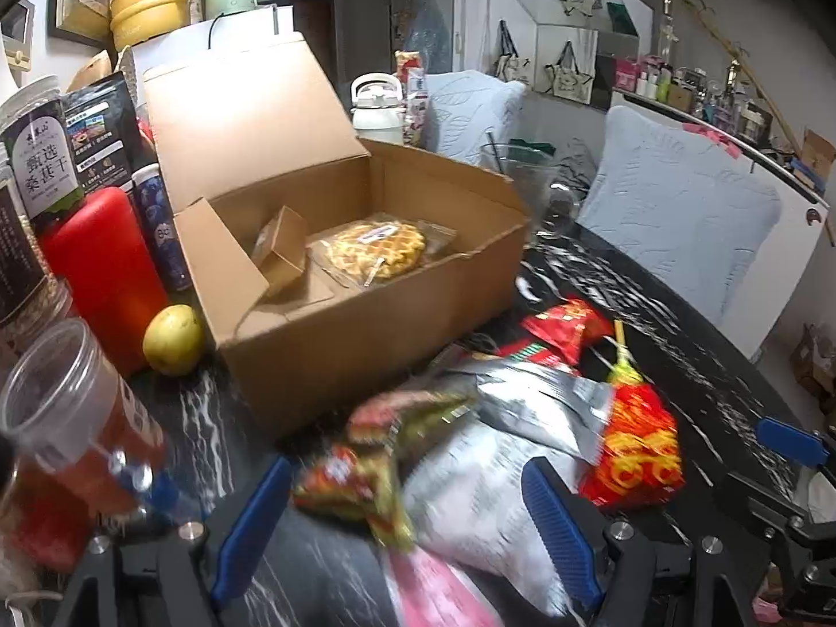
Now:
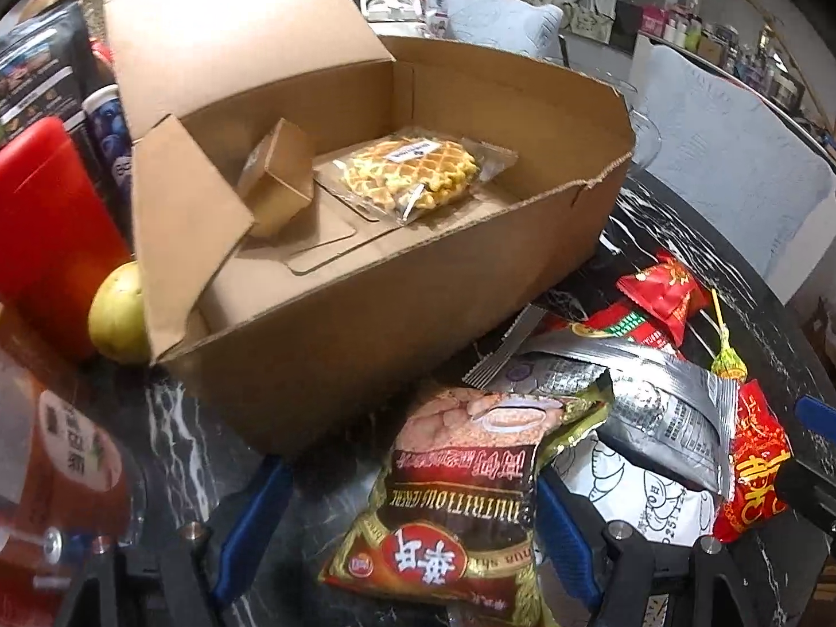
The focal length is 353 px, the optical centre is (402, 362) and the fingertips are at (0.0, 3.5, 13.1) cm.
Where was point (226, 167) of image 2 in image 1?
[243, 242]
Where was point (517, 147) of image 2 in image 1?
[456, 226]
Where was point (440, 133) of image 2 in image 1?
[400, 218]
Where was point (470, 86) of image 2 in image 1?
[423, 179]
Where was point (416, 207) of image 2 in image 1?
[377, 277]
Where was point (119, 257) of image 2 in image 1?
[163, 302]
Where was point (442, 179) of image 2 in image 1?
[396, 255]
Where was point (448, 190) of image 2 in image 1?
[401, 263]
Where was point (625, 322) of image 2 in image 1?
[526, 350]
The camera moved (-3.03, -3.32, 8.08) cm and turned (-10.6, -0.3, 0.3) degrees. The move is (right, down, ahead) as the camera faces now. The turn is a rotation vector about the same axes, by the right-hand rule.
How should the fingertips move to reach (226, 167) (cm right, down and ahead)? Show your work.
Match in image 1: (243, 242)
Lens distortion: too large to triangulate
Depth ≈ 22.6 cm
Right of the camera ≈ -14.2 cm
Down from the camera ≈ -15.7 cm
From the fingertips = (right, down, depth) - fingertips = (-14.2, -15.7, 22.6) - (0.0, 3.5, 13.1) = (-14.2, -19.2, 9.5) cm
Between the fingers? no
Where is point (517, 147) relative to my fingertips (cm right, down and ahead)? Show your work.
Match in image 1: (456, 226)
Lens distortion: too large to triangulate
Depth ≈ 20.3 cm
Right of the camera ≈ 8.1 cm
Down from the camera ≈ -15.1 cm
From the fingertips = (right, down, depth) - fingertips = (8.1, -15.1, 20.3) - (0.0, 3.5, 13.1) = (8.1, -18.6, 7.2) cm
Between the fingers? no
